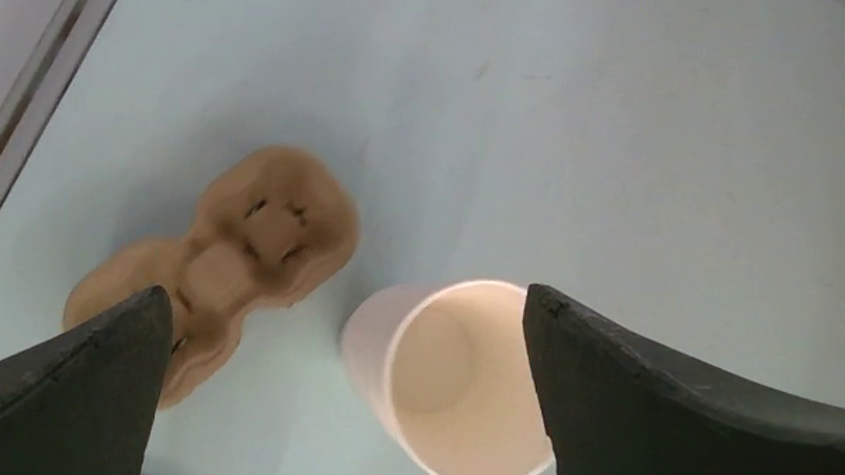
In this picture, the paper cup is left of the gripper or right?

right

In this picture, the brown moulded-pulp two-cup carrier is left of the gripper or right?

left

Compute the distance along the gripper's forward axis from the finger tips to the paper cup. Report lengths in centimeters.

about 9.5cm

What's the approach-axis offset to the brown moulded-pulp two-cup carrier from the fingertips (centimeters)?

about 21.3cm

